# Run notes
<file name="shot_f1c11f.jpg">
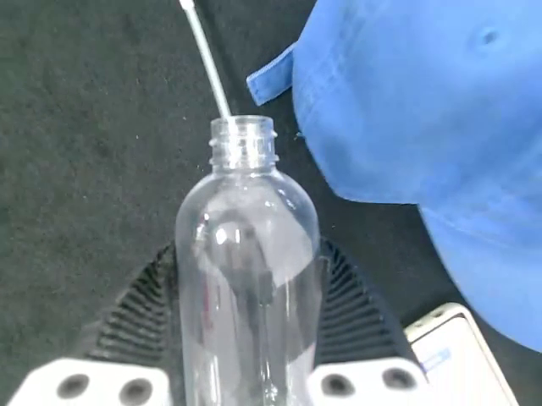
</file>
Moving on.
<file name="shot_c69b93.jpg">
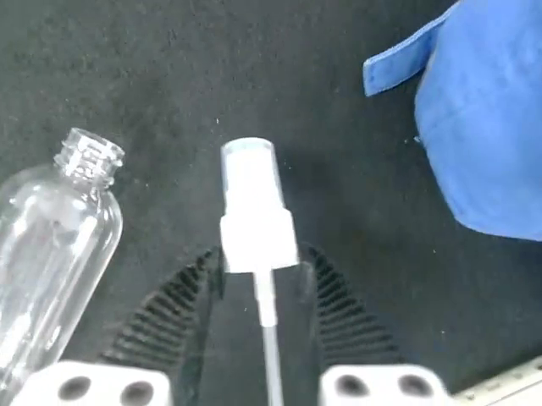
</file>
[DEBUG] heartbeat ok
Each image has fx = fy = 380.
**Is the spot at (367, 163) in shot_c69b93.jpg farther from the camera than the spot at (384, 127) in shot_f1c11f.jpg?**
Yes

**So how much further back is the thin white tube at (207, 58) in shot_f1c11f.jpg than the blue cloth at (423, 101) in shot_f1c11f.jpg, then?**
2.6 inches

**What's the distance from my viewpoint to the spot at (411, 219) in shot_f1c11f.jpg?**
7.7 inches

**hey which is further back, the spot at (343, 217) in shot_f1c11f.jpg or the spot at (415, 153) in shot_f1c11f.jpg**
The spot at (343, 217) in shot_f1c11f.jpg

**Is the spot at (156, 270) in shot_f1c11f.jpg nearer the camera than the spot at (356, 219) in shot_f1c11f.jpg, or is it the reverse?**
The spot at (156, 270) in shot_f1c11f.jpg

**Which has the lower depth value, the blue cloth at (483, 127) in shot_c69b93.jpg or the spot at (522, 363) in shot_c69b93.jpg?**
The blue cloth at (483, 127) in shot_c69b93.jpg

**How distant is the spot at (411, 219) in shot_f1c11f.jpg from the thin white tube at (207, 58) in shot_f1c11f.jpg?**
5.1 inches

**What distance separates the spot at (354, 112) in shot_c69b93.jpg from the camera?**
6.1 inches

